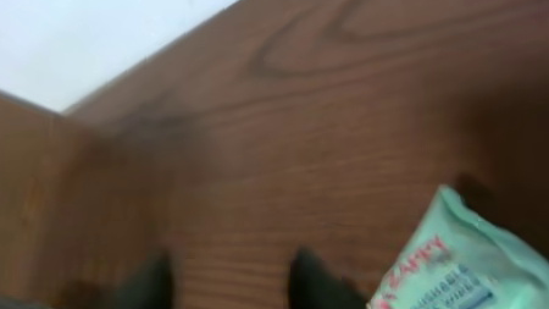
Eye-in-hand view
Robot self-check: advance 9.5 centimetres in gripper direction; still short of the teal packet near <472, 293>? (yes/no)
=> No
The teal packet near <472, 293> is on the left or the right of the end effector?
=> right
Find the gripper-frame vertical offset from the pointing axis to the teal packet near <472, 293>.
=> Down 6.2 centimetres
